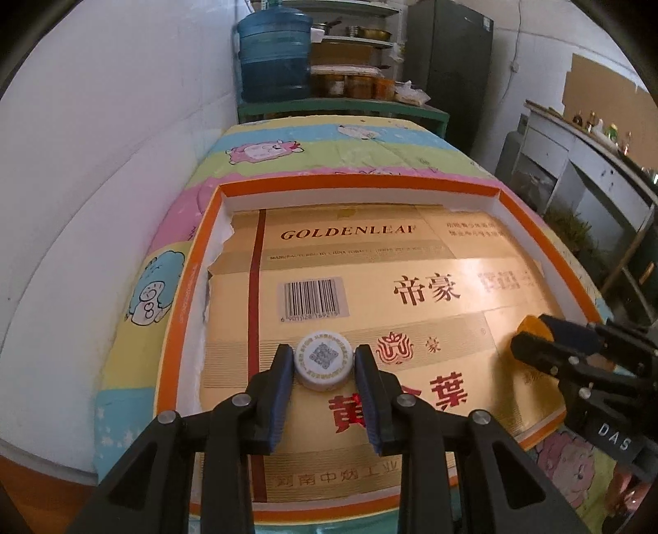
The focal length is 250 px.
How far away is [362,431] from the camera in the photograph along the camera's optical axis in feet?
0.345

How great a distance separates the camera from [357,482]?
8.9 cm

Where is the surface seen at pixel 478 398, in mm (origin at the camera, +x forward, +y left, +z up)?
(113, -86, -63)

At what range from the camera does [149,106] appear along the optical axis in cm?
17.3

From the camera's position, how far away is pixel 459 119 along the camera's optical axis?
1499mm

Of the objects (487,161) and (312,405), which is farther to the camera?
(487,161)

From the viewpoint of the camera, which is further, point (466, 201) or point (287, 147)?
point (287, 147)

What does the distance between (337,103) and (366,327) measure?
2.871ft

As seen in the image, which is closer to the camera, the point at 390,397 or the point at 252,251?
the point at 390,397

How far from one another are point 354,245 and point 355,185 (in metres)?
0.067

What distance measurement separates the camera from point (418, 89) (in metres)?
0.757

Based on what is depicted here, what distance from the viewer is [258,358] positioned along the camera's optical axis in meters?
0.125

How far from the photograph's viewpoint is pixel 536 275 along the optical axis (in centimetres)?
17.3

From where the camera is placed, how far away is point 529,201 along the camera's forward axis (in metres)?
1.050

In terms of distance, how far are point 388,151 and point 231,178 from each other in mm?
242

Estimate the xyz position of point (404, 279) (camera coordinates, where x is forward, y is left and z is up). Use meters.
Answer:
(0.160, -0.052, 0.005)

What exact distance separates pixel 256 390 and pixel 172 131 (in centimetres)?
34.5

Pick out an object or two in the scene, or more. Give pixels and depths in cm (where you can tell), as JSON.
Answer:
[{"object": "gold cardboard sheet", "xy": [411, 263], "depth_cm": 17.1}, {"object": "white bottle cap", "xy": [324, 360], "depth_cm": 11.5}, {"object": "shallow orange-rimmed box lid", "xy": [357, 182], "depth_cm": 21.2}, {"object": "orange cap", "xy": [530, 326], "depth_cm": 12.8}, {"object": "blue water jug", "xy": [273, 54]}, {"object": "dark fridge", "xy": [450, 61]}]
